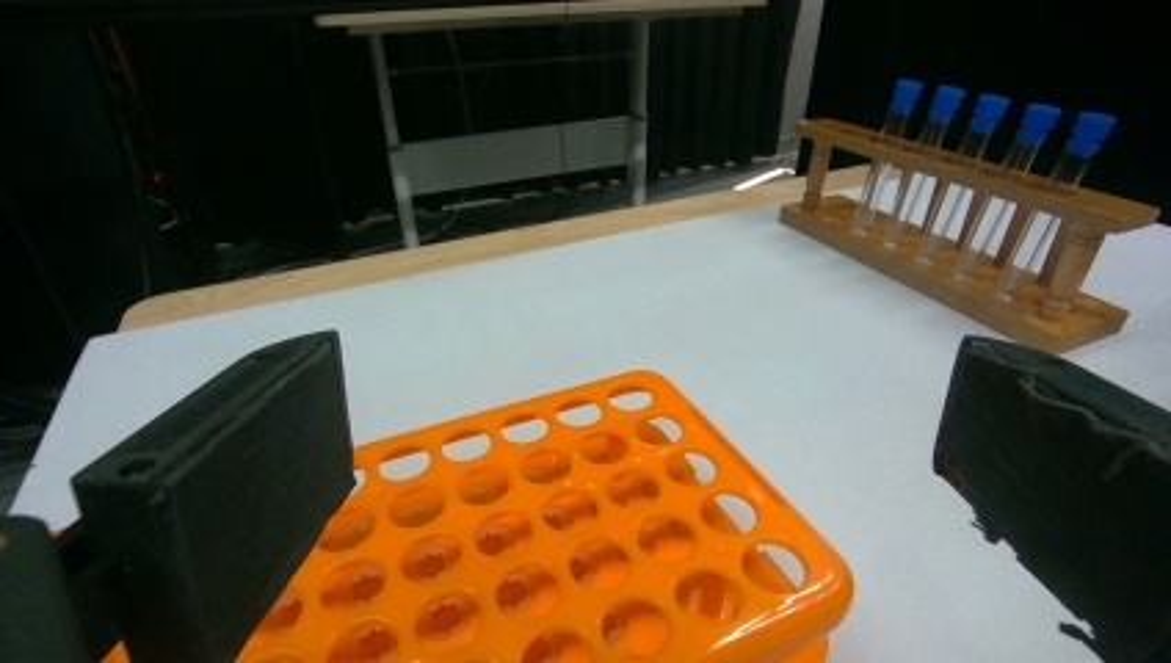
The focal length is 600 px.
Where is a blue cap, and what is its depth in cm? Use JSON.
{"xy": [1042, 114], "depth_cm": 33.7}
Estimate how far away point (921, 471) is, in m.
0.272
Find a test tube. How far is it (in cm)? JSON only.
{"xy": [910, 89], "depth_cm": 41.3}
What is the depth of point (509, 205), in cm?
230.7
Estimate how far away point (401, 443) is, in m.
0.220
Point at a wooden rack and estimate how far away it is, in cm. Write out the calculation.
Location: (1056, 319)
Edge pixels: (941, 302), (980, 161)
Apparent size = sqrt((980 - 941)**2 + (302 - 161)**2) = 146 px
True size ~ 9.2 cm
Depth = focal length * true size / apparent size = 600 * 9.2 / 146 = 37.8 cm
